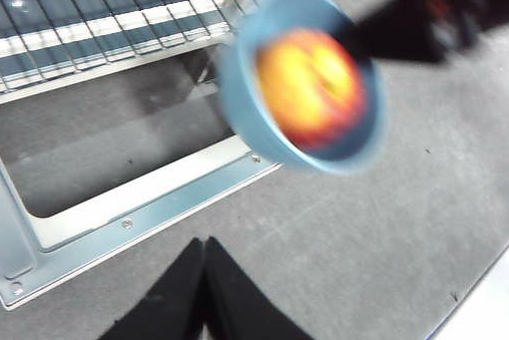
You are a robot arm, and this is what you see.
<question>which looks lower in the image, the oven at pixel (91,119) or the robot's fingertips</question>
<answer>the robot's fingertips</answer>
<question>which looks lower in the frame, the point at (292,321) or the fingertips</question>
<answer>the point at (292,321)</answer>
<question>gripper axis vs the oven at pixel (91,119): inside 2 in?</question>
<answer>no</answer>
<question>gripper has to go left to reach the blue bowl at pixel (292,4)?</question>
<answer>no</answer>
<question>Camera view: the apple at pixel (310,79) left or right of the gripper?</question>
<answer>right</answer>
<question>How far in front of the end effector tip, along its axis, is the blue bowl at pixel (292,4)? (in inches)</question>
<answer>8.2</answer>
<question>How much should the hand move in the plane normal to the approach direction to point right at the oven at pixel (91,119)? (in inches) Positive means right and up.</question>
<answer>(-3.8, -1.9)</answer>
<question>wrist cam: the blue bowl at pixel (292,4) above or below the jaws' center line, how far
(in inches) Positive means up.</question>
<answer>1.9</answer>
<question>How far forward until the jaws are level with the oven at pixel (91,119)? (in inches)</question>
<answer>10.2</answer>
